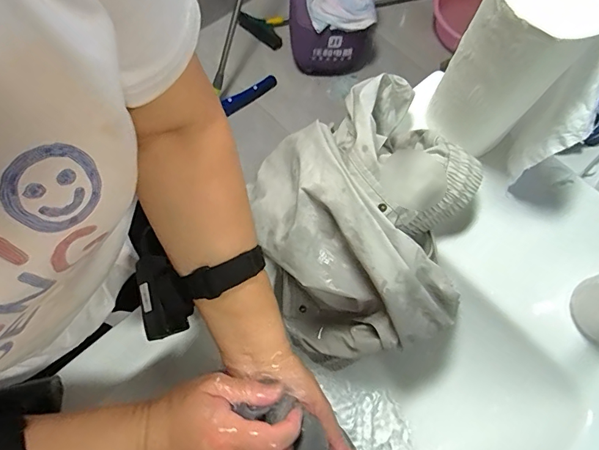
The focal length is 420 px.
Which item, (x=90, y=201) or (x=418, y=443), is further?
(x=418, y=443)

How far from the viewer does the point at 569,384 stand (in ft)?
1.423

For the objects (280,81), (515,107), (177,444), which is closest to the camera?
(177,444)

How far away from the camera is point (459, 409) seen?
0.488 m

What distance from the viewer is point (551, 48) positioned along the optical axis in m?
0.351

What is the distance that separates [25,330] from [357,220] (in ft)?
0.880

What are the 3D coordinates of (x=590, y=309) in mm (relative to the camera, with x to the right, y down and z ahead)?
(316, 92, 455)

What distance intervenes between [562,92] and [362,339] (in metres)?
0.316

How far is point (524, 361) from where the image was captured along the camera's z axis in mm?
460

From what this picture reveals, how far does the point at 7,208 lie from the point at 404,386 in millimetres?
469

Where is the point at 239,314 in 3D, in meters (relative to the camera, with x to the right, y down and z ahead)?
(-0.050, 0.075, 0.352)

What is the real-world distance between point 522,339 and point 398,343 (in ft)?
0.498

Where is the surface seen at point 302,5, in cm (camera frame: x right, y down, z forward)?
(1.2, -76.7, 146.3)

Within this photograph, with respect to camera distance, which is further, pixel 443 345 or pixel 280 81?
pixel 280 81

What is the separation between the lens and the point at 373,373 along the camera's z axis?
1.732 ft

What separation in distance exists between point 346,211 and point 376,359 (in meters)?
0.236

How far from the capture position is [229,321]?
354 mm

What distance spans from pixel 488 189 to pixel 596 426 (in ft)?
0.890

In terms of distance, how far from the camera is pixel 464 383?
49.2 cm

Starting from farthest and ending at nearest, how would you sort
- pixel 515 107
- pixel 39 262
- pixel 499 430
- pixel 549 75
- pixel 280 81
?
pixel 280 81, pixel 499 430, pixel 515 107, pixel 549 75, pixel 39 262

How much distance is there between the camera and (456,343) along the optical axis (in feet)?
1.643

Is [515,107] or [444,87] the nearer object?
[515,107]

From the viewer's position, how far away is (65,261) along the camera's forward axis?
0.218 meters
